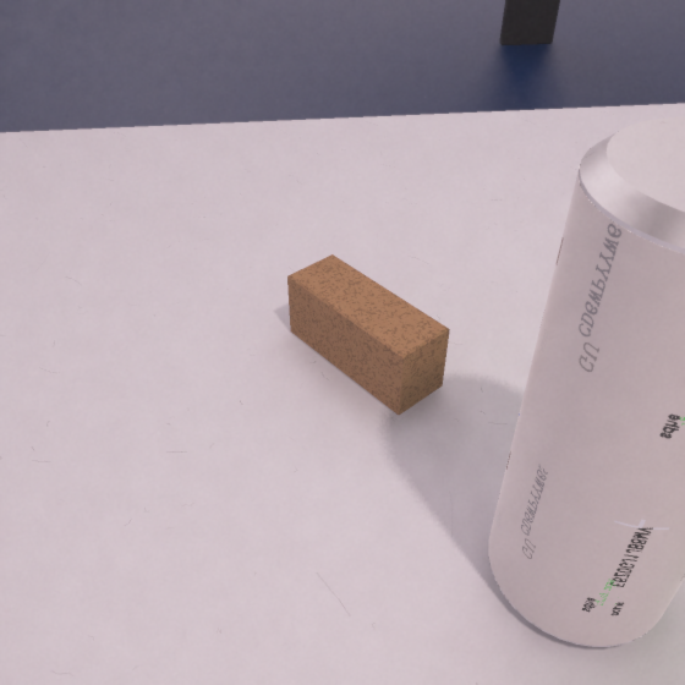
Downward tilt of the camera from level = 41°
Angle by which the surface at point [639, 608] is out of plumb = 0°
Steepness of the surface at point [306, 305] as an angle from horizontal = 90°
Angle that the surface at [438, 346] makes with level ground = 90°
